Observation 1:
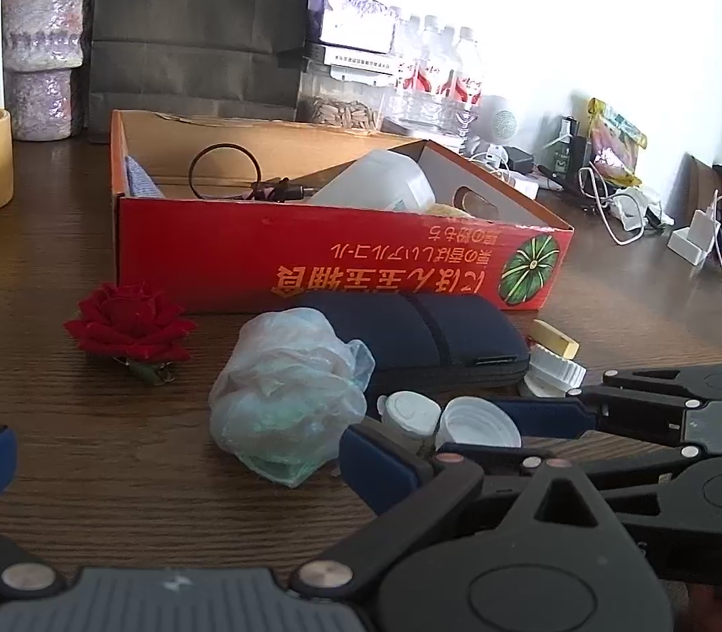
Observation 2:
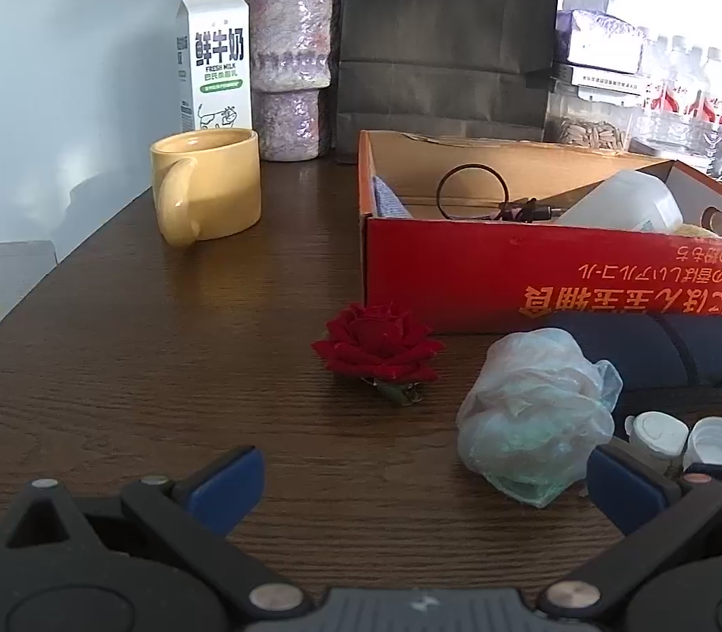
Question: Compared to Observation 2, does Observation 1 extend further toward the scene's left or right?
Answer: right

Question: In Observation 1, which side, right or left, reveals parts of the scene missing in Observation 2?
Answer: right

